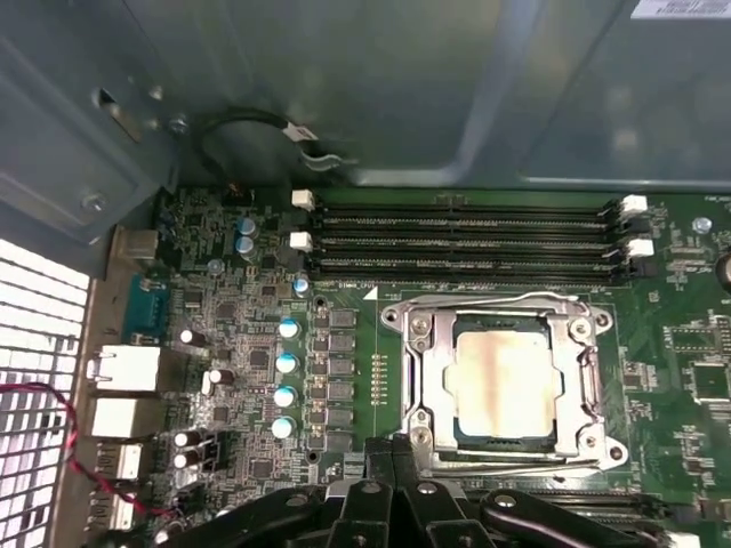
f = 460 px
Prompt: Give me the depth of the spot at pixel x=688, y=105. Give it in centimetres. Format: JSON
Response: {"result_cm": 15.6}

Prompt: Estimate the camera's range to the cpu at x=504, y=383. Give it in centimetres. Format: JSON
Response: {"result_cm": 18.7}

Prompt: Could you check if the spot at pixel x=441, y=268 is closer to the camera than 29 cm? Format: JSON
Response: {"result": true}

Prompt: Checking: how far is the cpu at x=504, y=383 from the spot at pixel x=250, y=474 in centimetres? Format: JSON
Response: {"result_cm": 11.2}

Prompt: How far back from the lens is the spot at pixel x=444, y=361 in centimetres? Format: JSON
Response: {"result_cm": 19.1}

